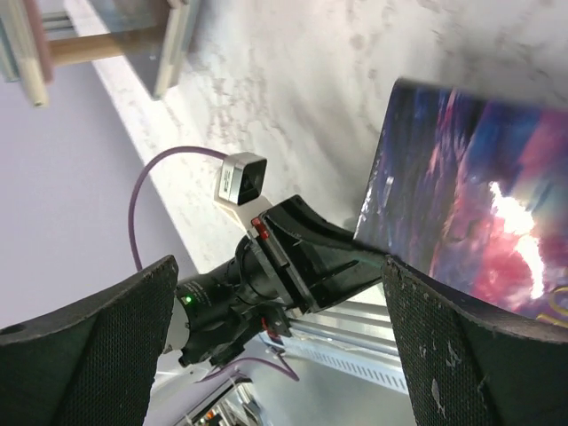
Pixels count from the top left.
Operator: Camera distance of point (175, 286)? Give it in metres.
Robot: About 0.145 m.
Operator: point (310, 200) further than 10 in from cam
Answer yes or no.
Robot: yes
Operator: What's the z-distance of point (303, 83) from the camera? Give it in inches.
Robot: Looks like 14.3 in.
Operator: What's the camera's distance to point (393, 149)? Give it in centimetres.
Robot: Depth: 26.1 cm.
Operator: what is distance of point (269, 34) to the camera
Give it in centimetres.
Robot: 36.7 cm, roughly.
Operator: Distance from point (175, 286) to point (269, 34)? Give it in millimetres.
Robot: approx 315 mm
